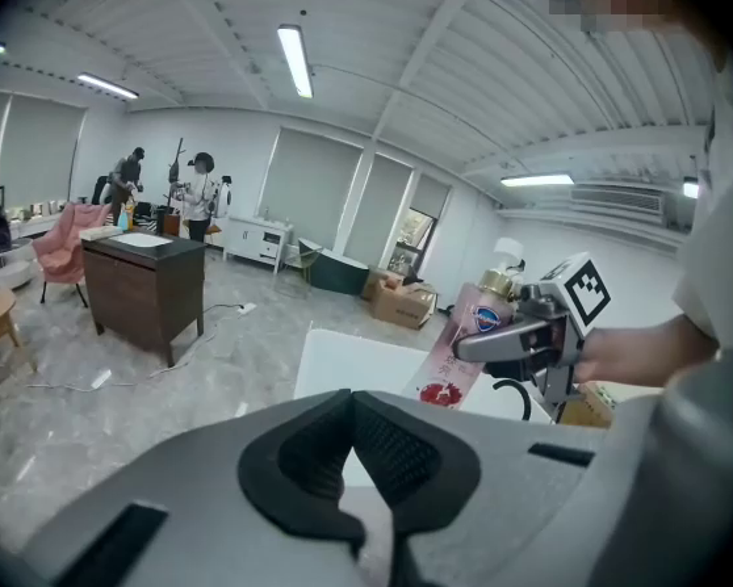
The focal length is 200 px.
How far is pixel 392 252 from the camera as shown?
4.181 metres

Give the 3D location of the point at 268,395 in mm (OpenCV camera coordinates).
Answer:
(-658, 701, 1162)

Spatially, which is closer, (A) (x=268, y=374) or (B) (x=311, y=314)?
(A) (x=268, y=374)

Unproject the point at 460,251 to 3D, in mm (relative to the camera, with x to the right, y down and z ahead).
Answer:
(2138, -954, 4251)

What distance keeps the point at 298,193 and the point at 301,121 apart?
1463 mm

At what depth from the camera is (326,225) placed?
149.15 inches

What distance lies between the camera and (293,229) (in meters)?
3.698

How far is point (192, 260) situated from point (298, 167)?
3193 mm

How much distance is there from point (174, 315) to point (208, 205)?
6.639ft

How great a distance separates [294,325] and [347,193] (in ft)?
9.273

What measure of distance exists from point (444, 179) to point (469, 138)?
127.3 centimetres

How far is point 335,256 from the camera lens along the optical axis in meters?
3.488

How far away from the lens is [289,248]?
377.1 centimetres

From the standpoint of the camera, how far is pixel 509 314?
0.644ft

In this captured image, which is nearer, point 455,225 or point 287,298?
point 287,298

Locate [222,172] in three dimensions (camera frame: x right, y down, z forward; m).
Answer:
(-2.766, -2.381, 2.948)

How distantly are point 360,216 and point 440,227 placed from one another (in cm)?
173.5

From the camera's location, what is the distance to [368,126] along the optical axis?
9.663ft

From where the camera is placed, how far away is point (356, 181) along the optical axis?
3.560 m

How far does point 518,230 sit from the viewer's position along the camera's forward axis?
370.9cm

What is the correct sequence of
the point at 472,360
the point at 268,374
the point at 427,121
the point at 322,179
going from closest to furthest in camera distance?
the point at 472,360 → the point at 268,374 → the point at 427,121 → the point at 322,179

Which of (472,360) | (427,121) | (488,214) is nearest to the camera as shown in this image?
(472,360)

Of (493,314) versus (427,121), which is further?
(427,121)
